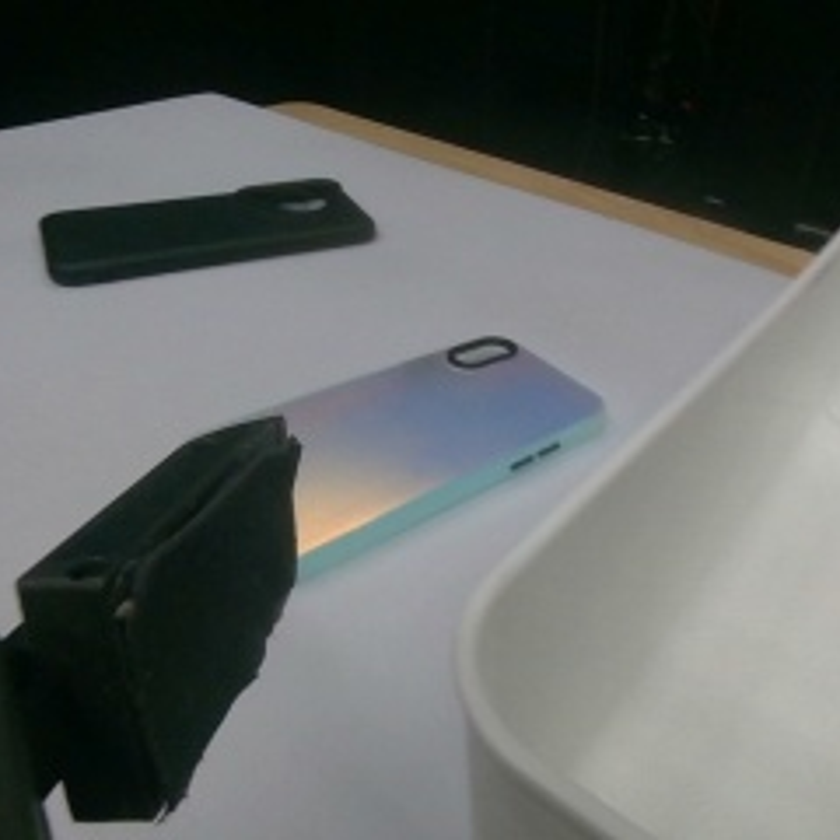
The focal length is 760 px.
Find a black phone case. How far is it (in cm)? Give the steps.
Pixel: (208, 229)
Edges: (46, 252), (362, 210)
Size in the image = √((362 − 46)² + (252 − 210)²) = 319 px
Actual size ≈ 15.9 cm
Depth = focal length × actual size ÷ size in the image = 760 × 15.9 ÷ 319 = 37.9 cm
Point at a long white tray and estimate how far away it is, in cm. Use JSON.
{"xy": [771, 565], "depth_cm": 24.4}
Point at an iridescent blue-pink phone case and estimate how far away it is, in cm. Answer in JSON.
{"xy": [414, 428], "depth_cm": 28.1}
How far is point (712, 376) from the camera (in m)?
0.16
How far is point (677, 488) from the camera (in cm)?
16.9
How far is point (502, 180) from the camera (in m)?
0.58
